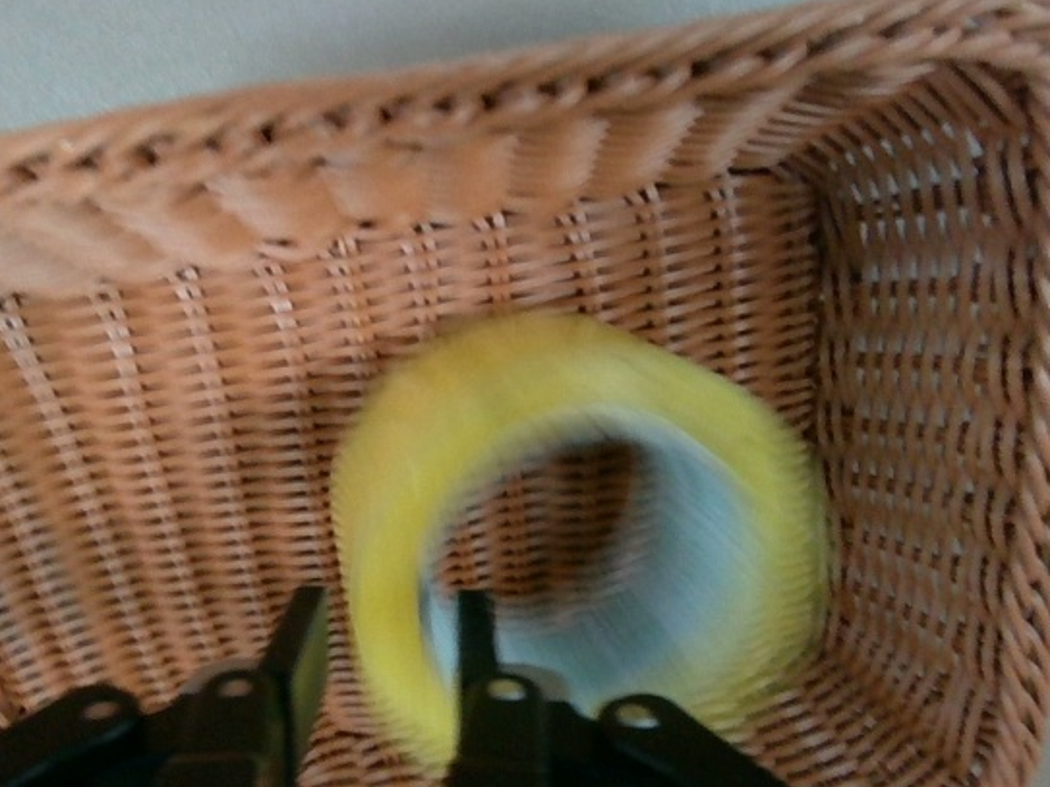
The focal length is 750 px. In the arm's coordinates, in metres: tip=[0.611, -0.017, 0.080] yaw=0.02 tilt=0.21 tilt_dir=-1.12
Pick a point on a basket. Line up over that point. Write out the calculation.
Basket: pixel (103, 337)
Spot straight below the gripper: (387, 605)
Gap right in the picture ≈ -0.078 m
Gap up in the picture ≈ 0.059 m
Picture right, in the arm's axes = (cos(yaw), sin(yaw)) = (cos(0.02), sin(0.02)) = (1.000, 0.020)
Picture up, in the arm's axes = (-sin(yaw), cos(yaw)) = (-0.020, 1.000)
Move = gap right × picture right + gap up × picture up = -0.078 × (1.000, 0.020) + 0.059 × (-0.020, 1.000) = (-0.079, 0.057) m
Goal = tip + move = (0.611, -0.017) + (-0.079, 0.057) = (0.532, 0.040) m
Length of the move = √((-0.079)² + 0.057²) = 0.097 m
Lined up before the move (within 0.02 m)? 0.097 ≥ 0.02, so no
